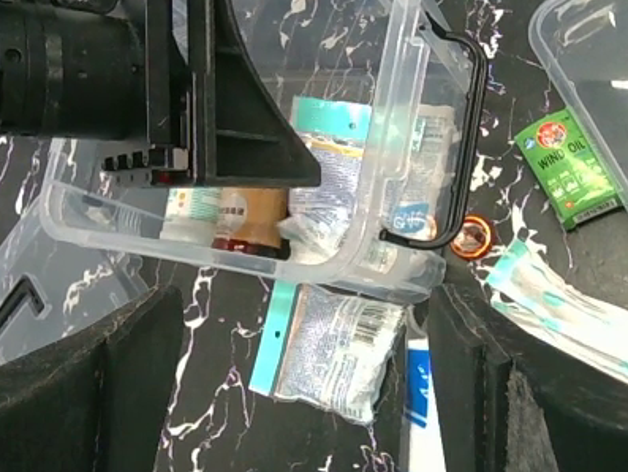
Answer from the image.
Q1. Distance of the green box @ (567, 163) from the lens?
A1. 31.8cm

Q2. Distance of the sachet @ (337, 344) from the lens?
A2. 37.4cm

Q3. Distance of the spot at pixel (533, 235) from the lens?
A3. 34.1cm

